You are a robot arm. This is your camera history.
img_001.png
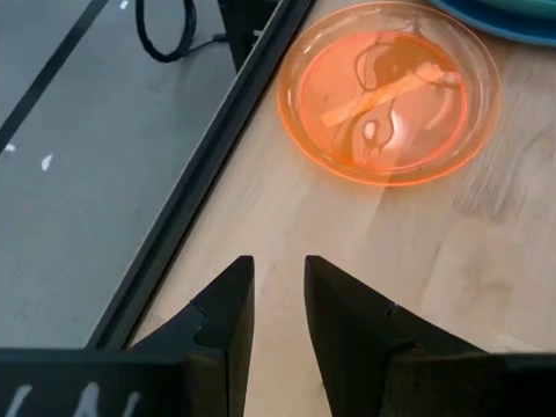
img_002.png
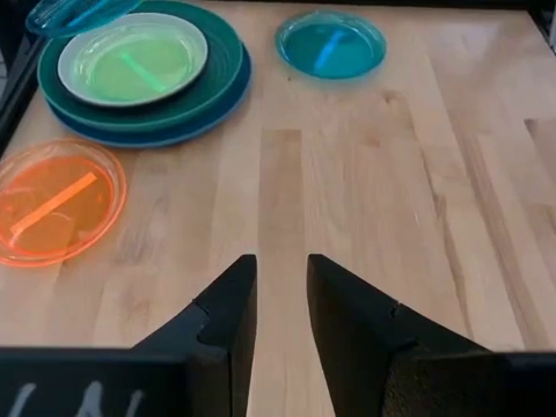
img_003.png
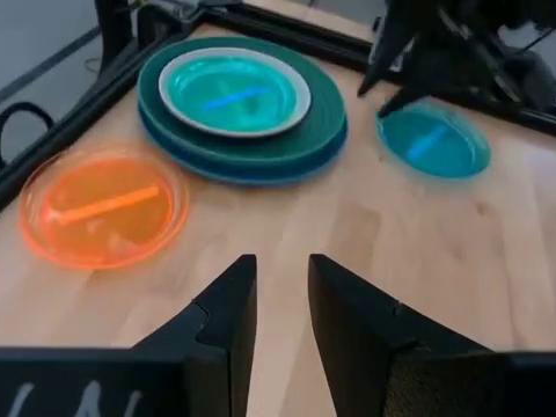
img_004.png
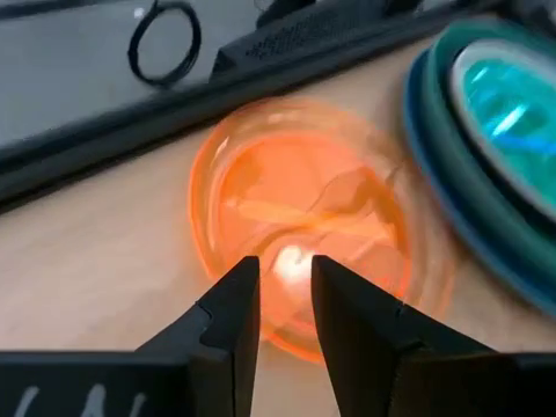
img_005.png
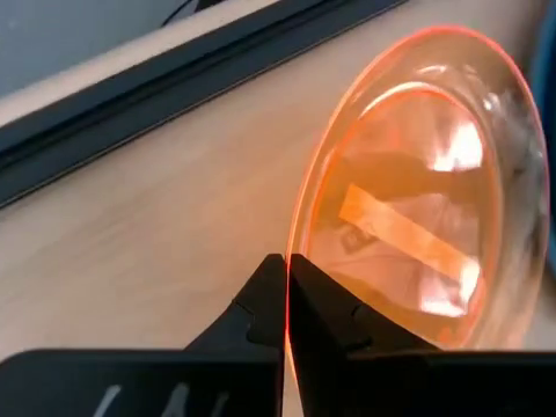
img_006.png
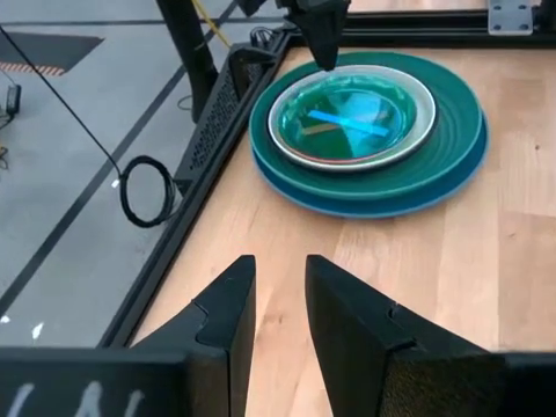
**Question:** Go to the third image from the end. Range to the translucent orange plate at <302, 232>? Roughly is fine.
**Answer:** approximately 8in

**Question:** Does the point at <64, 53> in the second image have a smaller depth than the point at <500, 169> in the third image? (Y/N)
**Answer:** Y

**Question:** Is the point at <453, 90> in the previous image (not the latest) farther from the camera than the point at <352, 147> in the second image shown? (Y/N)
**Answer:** N

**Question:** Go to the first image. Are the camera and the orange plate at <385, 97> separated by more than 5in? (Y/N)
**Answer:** Y

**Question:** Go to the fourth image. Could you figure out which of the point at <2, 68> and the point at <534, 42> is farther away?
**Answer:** the point at <2, 68>

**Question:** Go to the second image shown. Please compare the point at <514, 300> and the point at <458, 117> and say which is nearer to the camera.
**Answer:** the point at <514, 300>

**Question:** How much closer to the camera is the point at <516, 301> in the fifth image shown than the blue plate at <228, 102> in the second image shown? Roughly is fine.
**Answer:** 9in

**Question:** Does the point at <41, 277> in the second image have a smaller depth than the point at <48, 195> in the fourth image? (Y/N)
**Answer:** N

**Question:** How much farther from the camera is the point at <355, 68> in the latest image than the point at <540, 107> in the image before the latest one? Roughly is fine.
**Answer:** 12in

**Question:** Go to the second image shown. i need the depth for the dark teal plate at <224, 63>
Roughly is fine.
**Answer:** approximately 18in

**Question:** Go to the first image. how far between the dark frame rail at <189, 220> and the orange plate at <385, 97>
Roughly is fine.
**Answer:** approximately 7in

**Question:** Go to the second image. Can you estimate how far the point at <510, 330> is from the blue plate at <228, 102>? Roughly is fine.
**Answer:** approximately 14in

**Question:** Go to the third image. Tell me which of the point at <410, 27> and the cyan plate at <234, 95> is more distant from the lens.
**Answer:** the cyan plate at <234, 95>

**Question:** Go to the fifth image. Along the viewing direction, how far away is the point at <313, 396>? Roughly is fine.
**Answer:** approximately 3in

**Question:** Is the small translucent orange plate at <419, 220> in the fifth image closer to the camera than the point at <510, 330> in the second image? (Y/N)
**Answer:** Y

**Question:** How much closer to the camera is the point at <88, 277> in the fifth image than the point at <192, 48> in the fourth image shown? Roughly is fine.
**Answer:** 46in

